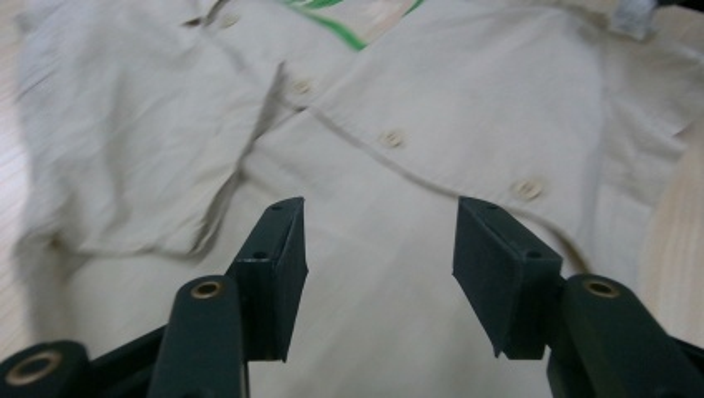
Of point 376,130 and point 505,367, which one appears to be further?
point 376,130

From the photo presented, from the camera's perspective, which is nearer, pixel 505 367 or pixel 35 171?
pixel 505 367

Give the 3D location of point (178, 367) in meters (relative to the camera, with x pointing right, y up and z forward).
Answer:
(-0.024, -0.023, 0.050)

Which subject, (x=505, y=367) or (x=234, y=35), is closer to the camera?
(x=505, y=367)

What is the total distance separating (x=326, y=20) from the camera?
0.281 m

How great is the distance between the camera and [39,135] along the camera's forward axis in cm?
21.2

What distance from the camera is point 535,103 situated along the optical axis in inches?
8.73

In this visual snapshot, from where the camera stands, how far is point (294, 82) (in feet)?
0.791

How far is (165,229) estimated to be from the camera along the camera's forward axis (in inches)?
7.05

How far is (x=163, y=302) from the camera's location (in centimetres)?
16.0

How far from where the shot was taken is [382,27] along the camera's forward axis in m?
0.275

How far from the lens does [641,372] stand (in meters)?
0.048

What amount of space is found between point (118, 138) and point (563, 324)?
0.235 metres

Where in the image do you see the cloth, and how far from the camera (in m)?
[465, 92], 0.230 m

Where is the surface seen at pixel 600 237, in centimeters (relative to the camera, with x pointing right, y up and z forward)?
(12.7, -2.0, 18.2)

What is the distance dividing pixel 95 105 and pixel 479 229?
24.5 cm

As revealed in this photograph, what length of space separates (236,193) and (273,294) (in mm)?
130

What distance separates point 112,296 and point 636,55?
346 mm
